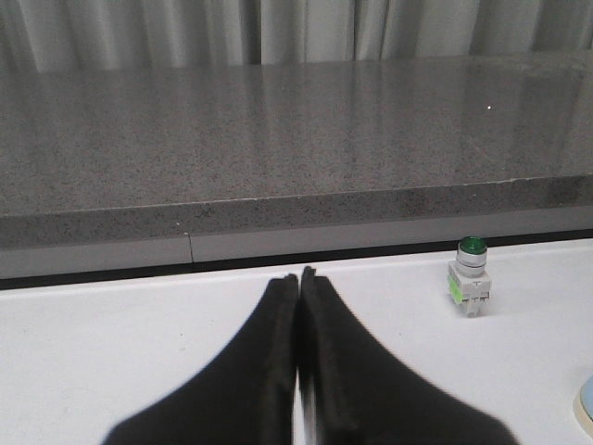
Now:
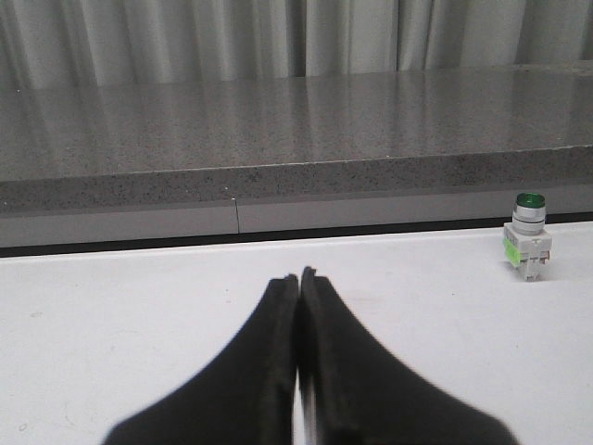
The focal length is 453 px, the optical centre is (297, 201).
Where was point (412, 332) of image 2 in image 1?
hidden
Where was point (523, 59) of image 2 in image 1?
[477, 47]
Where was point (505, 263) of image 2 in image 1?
[449, 296]
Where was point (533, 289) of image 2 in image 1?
[473, 327]
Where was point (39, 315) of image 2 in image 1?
out of view
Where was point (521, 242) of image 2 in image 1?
[463, 284]
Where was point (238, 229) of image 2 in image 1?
[191, 259]
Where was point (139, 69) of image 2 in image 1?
[82, 54]
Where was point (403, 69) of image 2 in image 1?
[360, 57]
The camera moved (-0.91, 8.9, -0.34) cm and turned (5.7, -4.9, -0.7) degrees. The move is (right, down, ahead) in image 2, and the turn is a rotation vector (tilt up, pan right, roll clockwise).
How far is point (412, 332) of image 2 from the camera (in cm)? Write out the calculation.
Same point in image 1: hidden, so can't triangulate
Depth ≈ 38.5 cm
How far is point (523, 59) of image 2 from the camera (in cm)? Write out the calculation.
Same point in image 1: (477, 47)
Lens distortion: small
Without the rotation = (477, 47) rotated by (-5.7, 4.9, 0.7) degrees = (519, 93)
Disparity in y = 93 − 59 = 34 px
Pixels from centre = 93 − 201 = -108 px
Depth = (focal length × move down − pixels from centre × move ahead) ÷ disparity = (453 × 8.9 − (-108) × (-0.34)) ÷ 34 = (4031.7 − 36.72) ÷ 34 = 3994.98 ÷ 34 = 117.5 cm
